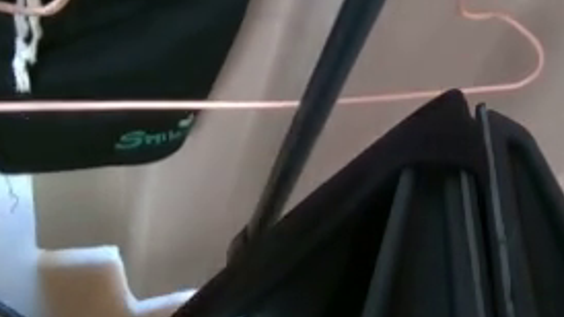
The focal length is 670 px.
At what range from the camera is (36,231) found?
140.6 centimetres

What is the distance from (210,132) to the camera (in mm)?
964

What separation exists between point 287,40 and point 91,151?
0.266m

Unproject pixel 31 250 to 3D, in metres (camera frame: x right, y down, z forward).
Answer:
(-0.466, 0.176, 1.401)

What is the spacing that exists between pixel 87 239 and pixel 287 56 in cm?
78.0

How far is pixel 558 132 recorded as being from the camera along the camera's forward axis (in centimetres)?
63.3

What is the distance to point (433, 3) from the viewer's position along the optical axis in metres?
0.624

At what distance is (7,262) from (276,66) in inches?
32.84

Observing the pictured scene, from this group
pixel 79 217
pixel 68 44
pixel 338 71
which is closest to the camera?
pixel 338 71

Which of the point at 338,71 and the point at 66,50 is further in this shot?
the point at 66,50

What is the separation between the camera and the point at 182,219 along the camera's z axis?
1.193 meters

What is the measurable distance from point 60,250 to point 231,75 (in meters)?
0.745

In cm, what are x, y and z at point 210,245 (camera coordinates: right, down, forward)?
(-11.3, 14.9, 119.2)

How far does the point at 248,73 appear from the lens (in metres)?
0.815

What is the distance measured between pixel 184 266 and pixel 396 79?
2.359ft

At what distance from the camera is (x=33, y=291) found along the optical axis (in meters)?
1.356

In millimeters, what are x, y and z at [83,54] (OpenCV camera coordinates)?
(-163, -89, 613)

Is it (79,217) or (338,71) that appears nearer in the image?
(338,71)

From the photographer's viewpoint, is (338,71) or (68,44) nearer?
(338,71)

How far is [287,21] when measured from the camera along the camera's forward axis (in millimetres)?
714

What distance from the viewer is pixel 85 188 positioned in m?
1.232

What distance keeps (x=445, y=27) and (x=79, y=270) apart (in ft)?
3.280

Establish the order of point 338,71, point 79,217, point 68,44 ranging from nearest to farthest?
1. point 338,71
2. point 68,44
3. point 79,217
